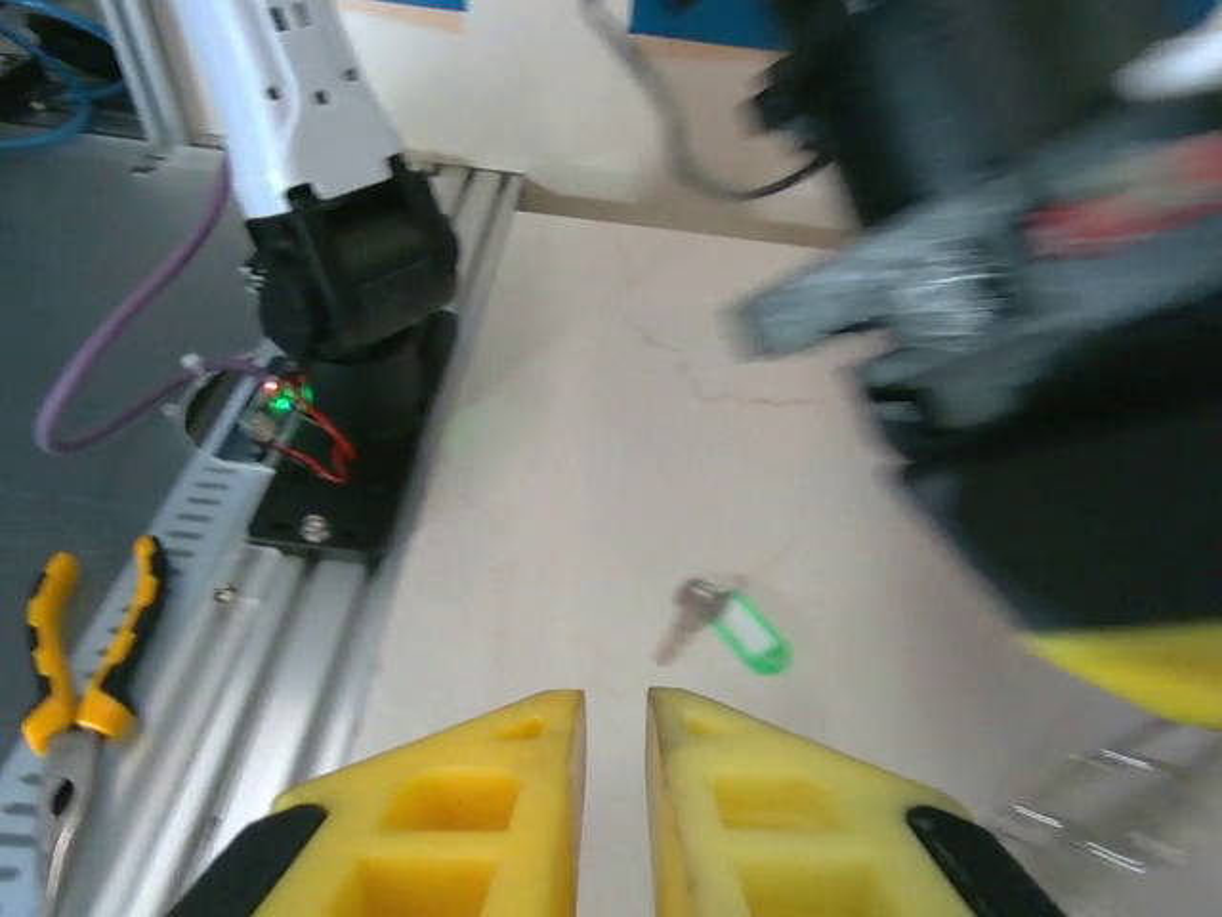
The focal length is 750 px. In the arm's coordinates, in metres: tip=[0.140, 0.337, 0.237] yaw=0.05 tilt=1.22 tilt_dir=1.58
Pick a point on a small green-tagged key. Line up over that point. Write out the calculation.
Small green-tagged key: pixel (736, 633)
Going straight down, the gripper lands: below the picture
Gap right in the picture: about 0.086 m
Gap up in the picture: about 0.149 m
Picture right, in the arm's axes = (cos(yaw), sin(yaw)) = (cos(0.05), sin(0.05)) = (0.999, 0.050)
Picture up, in the arm's axes = (-sin(yaw), cos(yaw)) = (-0.050, 0.999)
Move = gap right * picture right + gap up * picture up = 0.086 * (0.999, 0.050) + 0.149 * (-0.050, 0.999) = (0.078, 0.153) m
Goal = tip + move = (0.140, 0.337) + (0.078, 0.153) = (0.218, 0.490) m
Length of the move = sqrt(0.078^2 + 0.153^2) = 0.172 m
Already lined up (within 0.02 m)? 0.172 >= 0.02, so no
